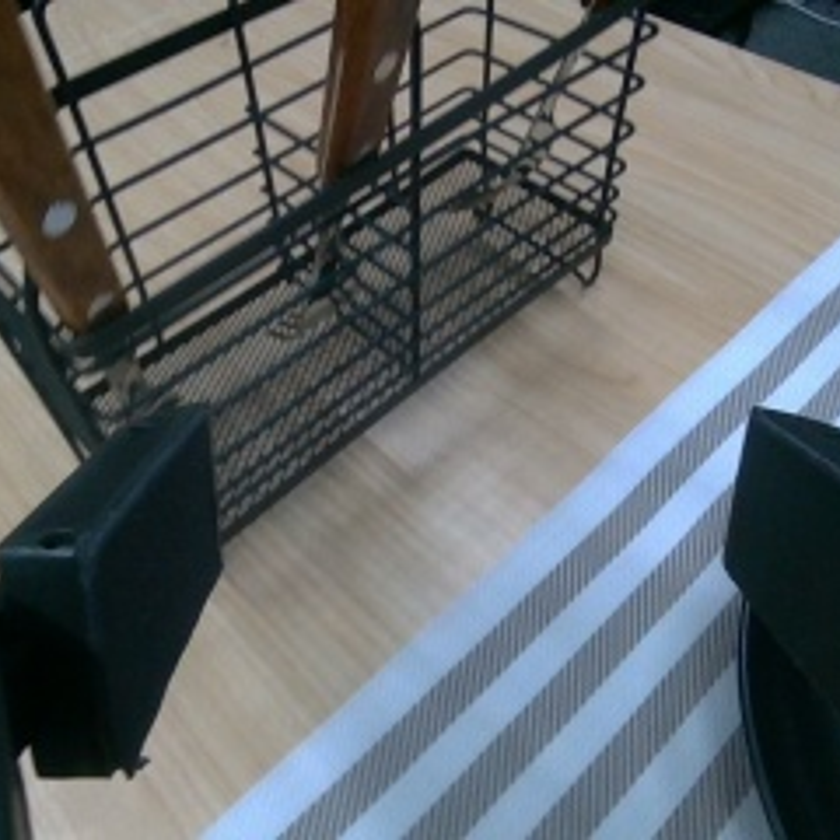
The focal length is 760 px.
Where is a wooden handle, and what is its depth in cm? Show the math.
Position in the image: (355, 113)
Edges: (325, 87), (395, 95)
Span in pixels = √((395 − 325)² + (95 − 87)²) = 70 px
Real span ≈ 1.4 cm
Distance from the camera = focal length × real span / span in pixels = 760 × 1.4 / 70 = 15.2 cm
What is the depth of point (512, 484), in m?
0.266
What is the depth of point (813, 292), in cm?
31.5
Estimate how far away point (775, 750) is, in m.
0.189
